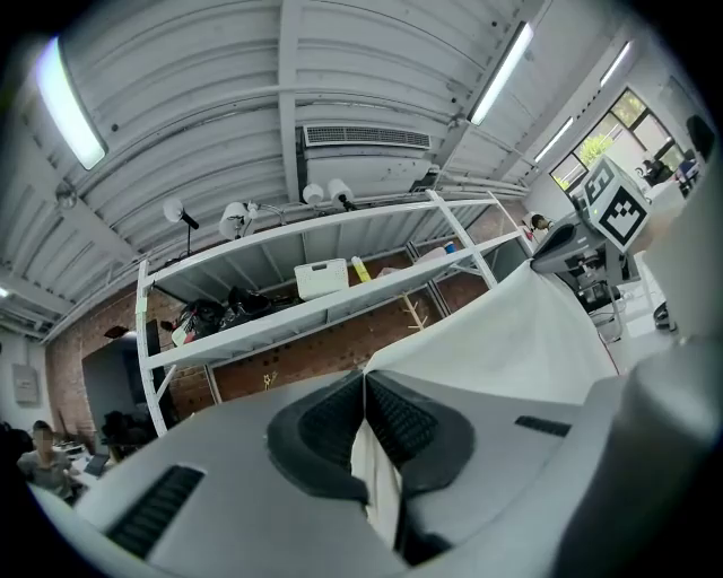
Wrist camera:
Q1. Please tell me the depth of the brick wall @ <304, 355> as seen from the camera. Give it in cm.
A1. 116.2 centimeters

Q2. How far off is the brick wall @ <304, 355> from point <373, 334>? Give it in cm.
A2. 55.0 centimeters

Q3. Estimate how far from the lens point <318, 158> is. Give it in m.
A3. 1.146 meters

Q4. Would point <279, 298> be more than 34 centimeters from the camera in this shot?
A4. Yes

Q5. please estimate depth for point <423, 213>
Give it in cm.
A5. 119.0 centimeters

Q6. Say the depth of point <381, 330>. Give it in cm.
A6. 135.9 centimeters

